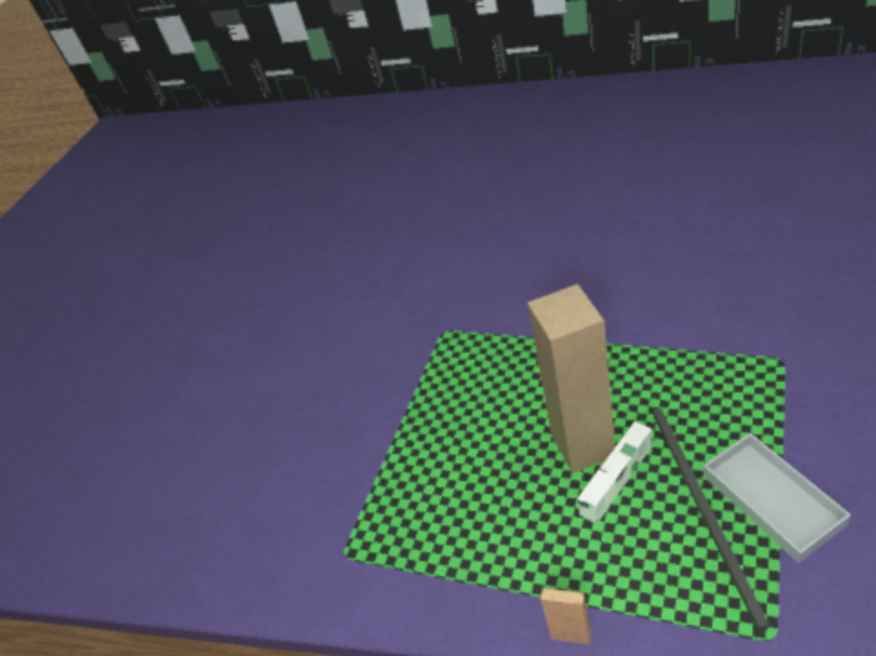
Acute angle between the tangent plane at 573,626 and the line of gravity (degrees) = 0
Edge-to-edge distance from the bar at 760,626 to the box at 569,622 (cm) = 13.9
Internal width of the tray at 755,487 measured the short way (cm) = 6.0
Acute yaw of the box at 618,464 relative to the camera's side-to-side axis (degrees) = 50
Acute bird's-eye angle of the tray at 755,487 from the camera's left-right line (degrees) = 61
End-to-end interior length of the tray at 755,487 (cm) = 11.9
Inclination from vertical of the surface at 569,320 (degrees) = 89
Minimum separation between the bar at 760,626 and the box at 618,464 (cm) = 1.6
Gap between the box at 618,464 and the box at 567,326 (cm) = 0.6
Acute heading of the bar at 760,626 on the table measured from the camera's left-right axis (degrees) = 81
